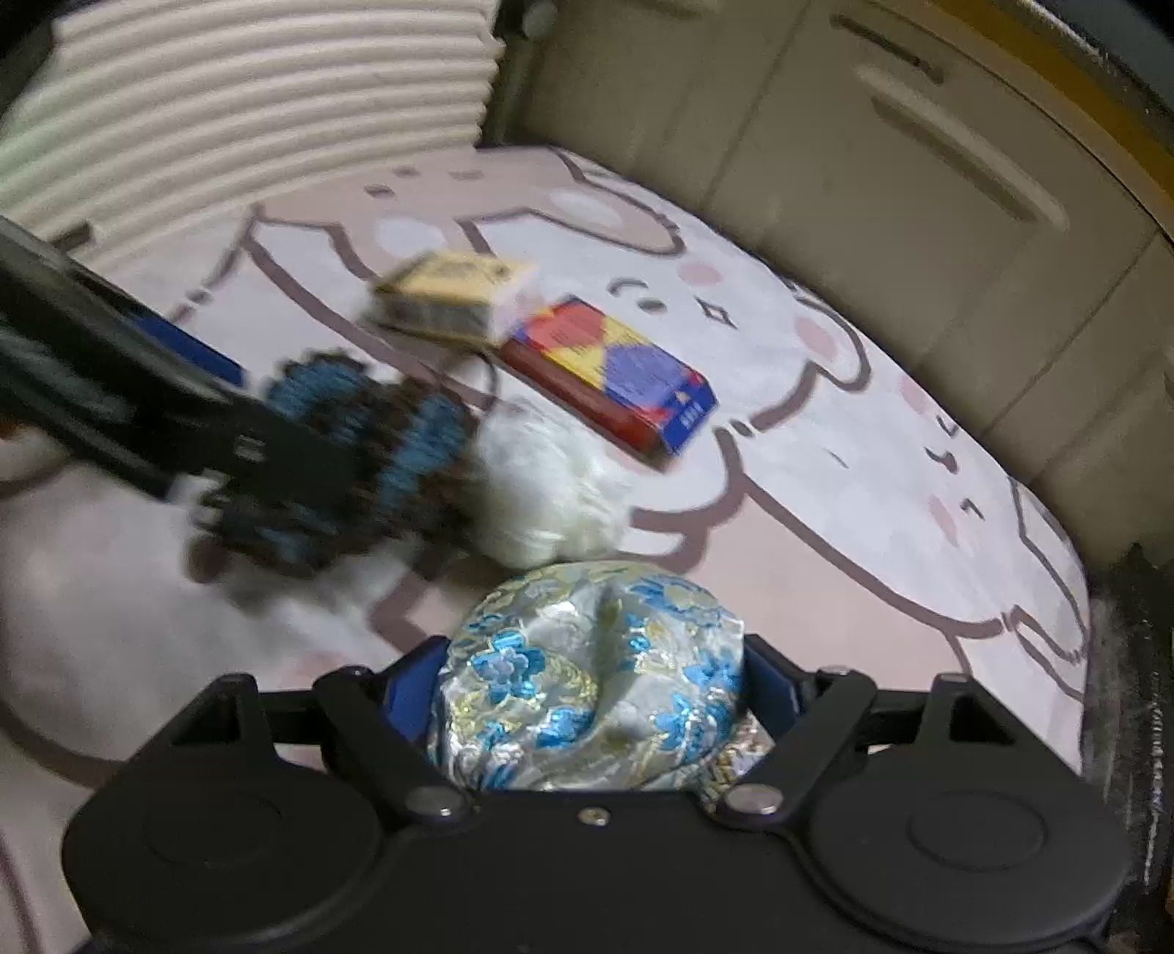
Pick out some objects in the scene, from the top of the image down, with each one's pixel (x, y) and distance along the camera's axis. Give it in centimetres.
1. yellow small box: [463, 296]; 22.9 cm
2. red blue small box: [618, 379]; 25.6 cm

